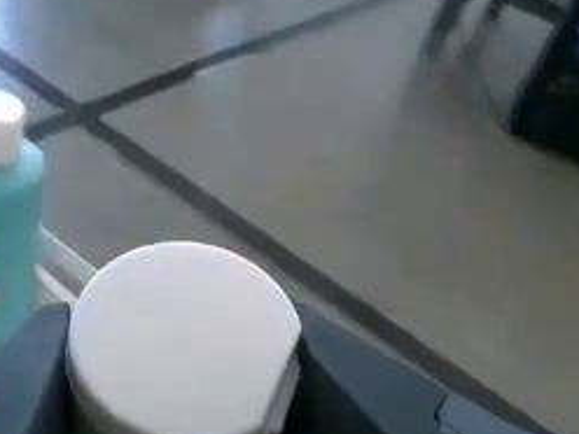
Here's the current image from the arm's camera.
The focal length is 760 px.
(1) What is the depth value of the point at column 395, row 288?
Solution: About 1904 mm.
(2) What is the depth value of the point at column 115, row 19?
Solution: About 2579 mm.
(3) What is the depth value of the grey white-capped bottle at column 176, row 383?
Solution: About 86 mm.
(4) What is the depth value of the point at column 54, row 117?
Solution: About 2054 mm.
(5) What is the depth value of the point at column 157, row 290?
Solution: About 94 mm.
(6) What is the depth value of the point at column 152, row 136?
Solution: About 2110 mm.
